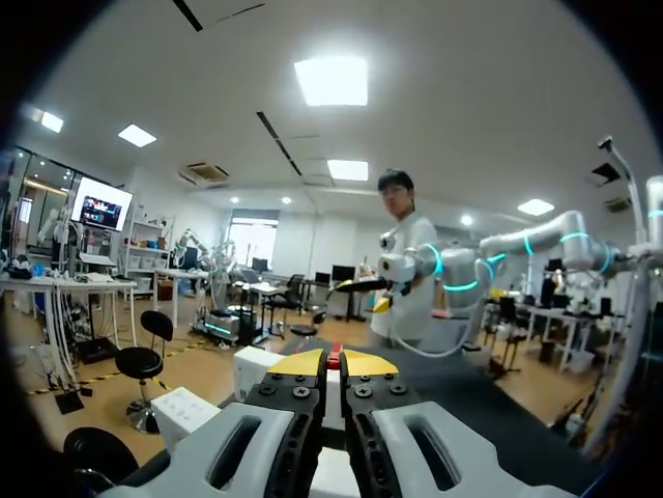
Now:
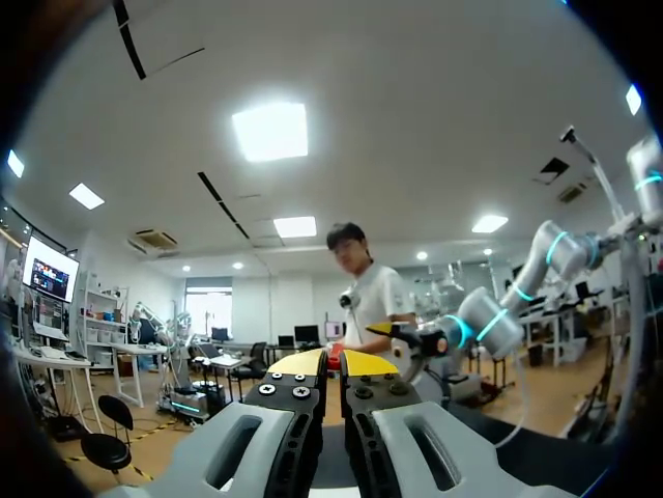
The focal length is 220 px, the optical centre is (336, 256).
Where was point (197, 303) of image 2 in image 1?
[241, 233]
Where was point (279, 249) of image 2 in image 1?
[329, 189]
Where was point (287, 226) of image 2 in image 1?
[340, 168]
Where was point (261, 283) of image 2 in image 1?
[307, 220]
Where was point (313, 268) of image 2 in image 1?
[360, 211]
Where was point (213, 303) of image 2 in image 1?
[257, 235]
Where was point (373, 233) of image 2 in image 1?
[422, 189]
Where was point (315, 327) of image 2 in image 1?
[352, 268]
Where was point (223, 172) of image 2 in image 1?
[281, 113]
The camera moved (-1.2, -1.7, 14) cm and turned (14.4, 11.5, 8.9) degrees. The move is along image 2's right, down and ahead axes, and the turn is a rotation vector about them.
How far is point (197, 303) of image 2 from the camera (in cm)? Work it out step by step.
Match in image 1: (241, 233)
Lens distortion: too large to triangulate
Depth ≈ 495.5 cm
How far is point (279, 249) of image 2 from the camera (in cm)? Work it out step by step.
Match in image 1: (329, 189)
Lens distortion: small
With the camera's turn undone = (329, 189) rotated by (-14.4, -11.5, -8.9) degrees = (279, 250)
Disparity in y = 250 - 249 = 1 px, too small to triangulate
Depth ≈ 389.5 cm
